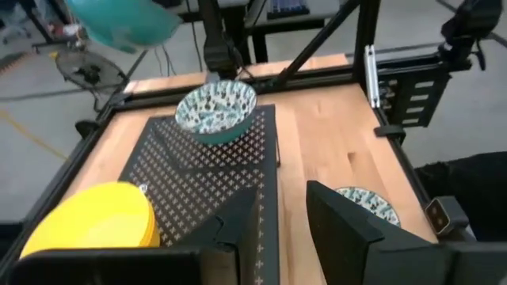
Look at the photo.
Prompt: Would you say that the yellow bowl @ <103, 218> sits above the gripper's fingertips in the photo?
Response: Nope

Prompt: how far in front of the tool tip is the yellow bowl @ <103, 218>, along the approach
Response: About 117 millimeters

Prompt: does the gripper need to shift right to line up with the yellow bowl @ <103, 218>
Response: Nope

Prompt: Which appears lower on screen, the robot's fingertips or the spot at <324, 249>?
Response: The spot at <324, 249>

